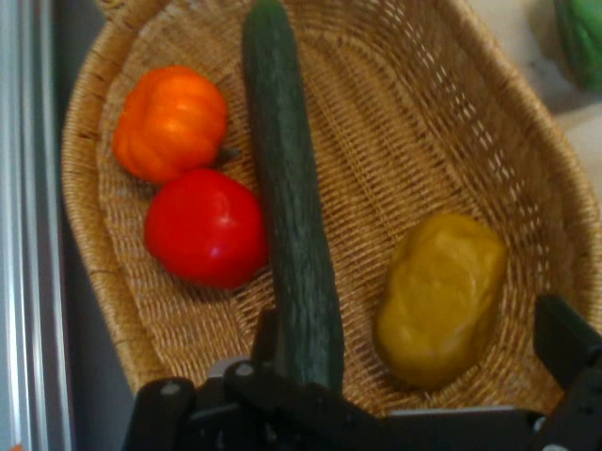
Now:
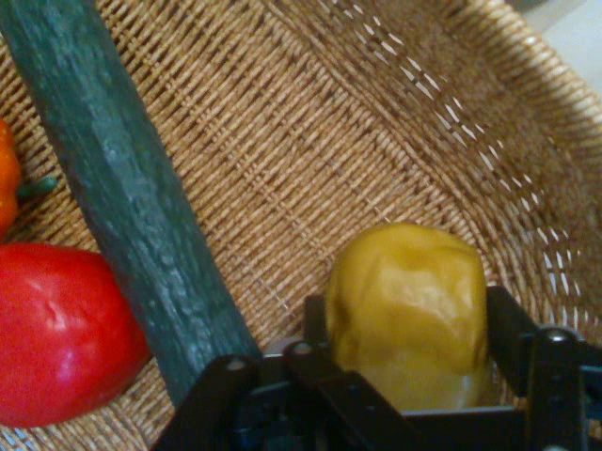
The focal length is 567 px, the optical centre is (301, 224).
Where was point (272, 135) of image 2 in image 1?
[379, 152]
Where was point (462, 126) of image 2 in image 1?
[502, 168]
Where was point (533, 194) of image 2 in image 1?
[538, 218]
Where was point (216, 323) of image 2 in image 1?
[314, 242]
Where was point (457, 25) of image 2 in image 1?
[501, 94]
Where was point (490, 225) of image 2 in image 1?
[507, 237]
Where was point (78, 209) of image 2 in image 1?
[244, 172]
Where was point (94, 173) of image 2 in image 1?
[270, 140]
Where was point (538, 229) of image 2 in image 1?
[537, 243]
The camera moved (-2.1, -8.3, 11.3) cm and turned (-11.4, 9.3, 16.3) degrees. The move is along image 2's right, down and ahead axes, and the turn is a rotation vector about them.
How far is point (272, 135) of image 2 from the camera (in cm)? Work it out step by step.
In image 1: (379, 152)
Lens distortion: small
Corrected for the turn = (379, 152) rotated by (11.4, -9.3, -16.3) degrees = (248, 28)
Disparity in y = 28 − 135 = -107 px
Pixels from centre = 28 − 224 = -196 px
Depth = (focal length × move down − pixels from centre × move ahead) ÷ disparity = (567 × (-8.3) − (-196) × 11.3) ÷ (-107) = (-4706.1 − (-2214.8)) ÷ (-107) = -2491.3 ÷ (-107) = 23.3 cm
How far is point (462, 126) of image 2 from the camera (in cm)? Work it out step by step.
In image 1: (502, 168)
Lens distortion: small
Corrected for the turn = (502, 168) rotated by (11.4, -9.3, -16.3) degrees = (372, 14)
Disparity in y = 14 − 126 = -112 px
Pixels from centre = 14 − 224 = -210 px
Depth = (focal length × move down − pixels from centre × move ahead) ÷ disparity = (567 × (-8.3) − (-210) × 11.3) ÷ (-112) = (-4706.1 − (-2373)) ÷ (-112) = -2333.1 ÷ (-112) = 20.8 cm
